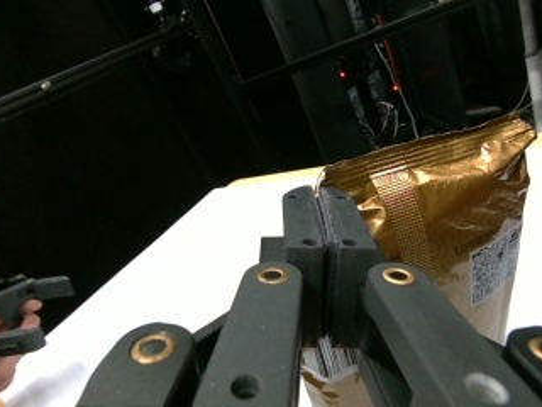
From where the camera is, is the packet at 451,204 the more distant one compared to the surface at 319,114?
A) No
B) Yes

A) No

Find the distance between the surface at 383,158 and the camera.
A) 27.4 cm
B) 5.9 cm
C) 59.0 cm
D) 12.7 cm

D) 12.7 cm

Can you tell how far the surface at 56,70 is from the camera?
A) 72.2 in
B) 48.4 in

B) 48.4 in

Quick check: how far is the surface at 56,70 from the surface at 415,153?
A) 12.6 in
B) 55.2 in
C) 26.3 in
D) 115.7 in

B) 55.2 in

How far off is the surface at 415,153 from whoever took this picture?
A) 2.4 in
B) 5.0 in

B) 5.0 in

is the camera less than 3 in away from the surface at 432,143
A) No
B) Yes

A) No

